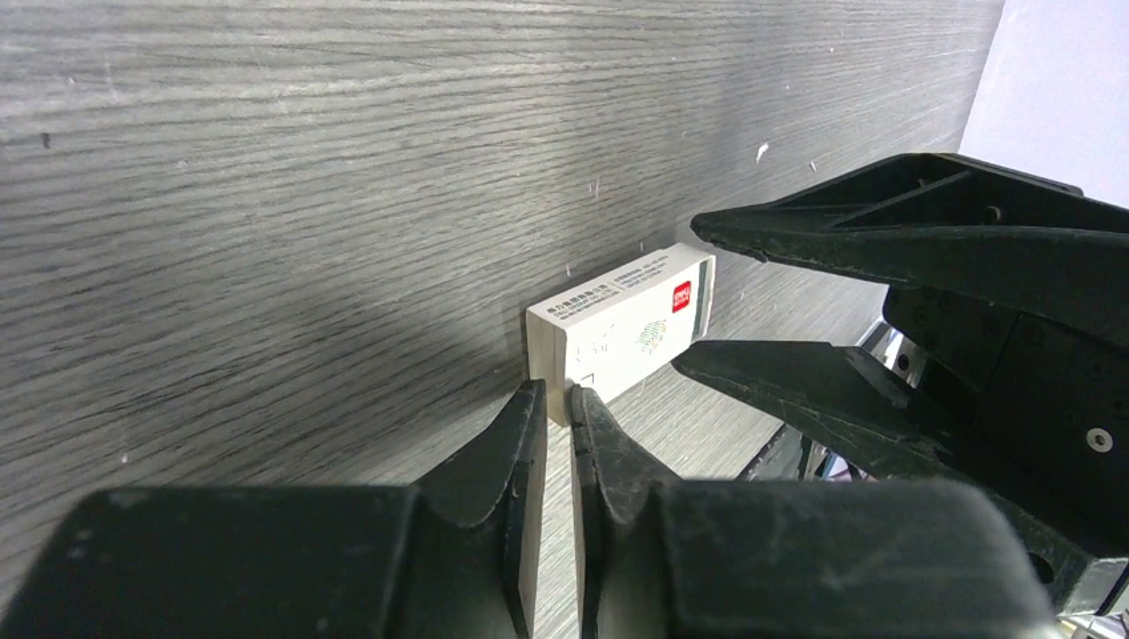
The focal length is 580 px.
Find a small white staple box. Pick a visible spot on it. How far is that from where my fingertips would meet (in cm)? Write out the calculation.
Where the fingertips would meet: at (552, 392), depth: about 14.9 cm
Small white staple box: at (621, 322), depth: about 15.0 cm
Ahead = object depth - fingertip depth = 15.0 - 14.9 = 0.1 cm
Right of the fingertips: about 1.8 cm
Down from the fingertips: about -1.8 cm
Distance = sqrt(ahead^2 + right^2 + down^2) = sqrt(0.1^2 + 1.8^2 + (-1.8)^2) = 2.5 cm
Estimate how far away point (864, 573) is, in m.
0.03
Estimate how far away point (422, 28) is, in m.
0.10
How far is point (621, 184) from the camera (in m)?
0.16
